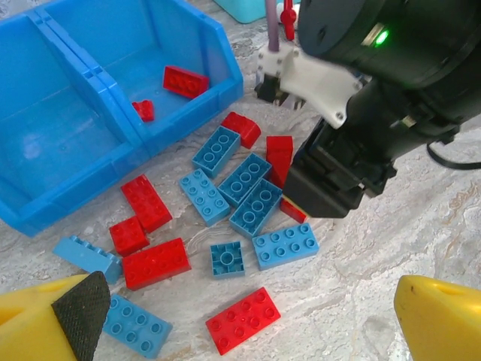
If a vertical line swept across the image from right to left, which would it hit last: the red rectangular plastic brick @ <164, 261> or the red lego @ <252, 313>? the red rectangular plastic brick
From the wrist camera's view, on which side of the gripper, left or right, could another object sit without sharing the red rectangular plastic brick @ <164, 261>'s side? right
